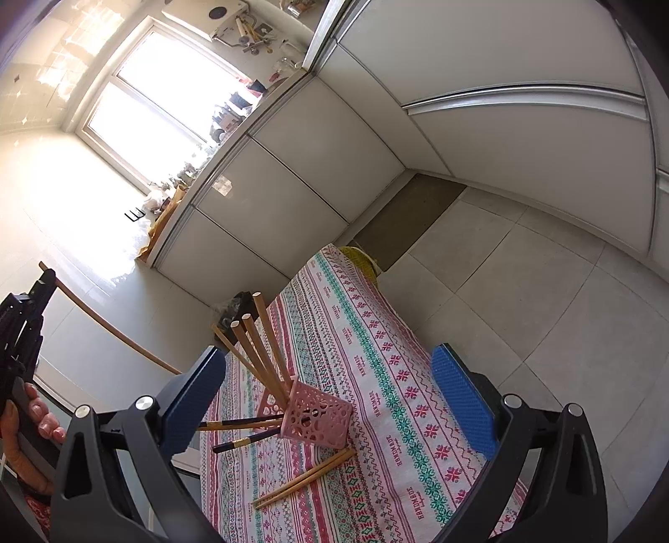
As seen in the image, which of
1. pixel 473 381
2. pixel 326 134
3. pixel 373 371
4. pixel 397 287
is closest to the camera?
pixel 473 381

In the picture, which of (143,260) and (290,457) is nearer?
(290,457)

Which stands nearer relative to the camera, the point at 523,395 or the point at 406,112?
the point at 523,395

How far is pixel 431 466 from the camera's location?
7.43 inches

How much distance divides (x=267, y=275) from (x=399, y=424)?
1.089 metres

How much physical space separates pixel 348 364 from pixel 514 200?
2.414 ft

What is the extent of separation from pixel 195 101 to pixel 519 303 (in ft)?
6.545

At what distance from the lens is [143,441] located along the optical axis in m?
0.045

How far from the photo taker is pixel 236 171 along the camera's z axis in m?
0.998

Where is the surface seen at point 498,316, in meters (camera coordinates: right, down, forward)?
(0.411, 0.098, 0.527)

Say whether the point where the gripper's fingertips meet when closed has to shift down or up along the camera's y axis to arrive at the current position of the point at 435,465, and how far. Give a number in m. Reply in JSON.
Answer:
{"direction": "down", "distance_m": 0.148}

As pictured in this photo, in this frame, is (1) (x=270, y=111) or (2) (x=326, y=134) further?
(2) (x=326, y=134)

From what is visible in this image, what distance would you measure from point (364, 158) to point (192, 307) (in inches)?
43.09

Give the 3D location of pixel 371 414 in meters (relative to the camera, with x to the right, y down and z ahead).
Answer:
(0.051, 0.168, 0.280)

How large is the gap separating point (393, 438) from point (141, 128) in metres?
2.132

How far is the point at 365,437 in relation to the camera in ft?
0.882

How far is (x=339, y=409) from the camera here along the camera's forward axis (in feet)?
0.990

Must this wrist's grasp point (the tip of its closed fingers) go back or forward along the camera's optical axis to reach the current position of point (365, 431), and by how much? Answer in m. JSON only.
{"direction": "forward", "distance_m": 0.144}

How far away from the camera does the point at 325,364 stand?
0.414m

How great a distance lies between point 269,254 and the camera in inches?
47.51

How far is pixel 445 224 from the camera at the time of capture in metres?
0.852

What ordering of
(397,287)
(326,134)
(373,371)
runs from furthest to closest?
(326,134) > (397,287) > (373,371)

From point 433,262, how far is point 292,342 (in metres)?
0.533

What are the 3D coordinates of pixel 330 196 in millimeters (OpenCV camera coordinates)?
(2, -367, 1144)

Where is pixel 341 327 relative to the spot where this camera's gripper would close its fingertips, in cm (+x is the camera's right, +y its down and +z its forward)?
(2.0, 5.1, 31.1)

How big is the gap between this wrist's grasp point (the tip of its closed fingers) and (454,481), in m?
0.194

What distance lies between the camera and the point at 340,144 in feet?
3.407
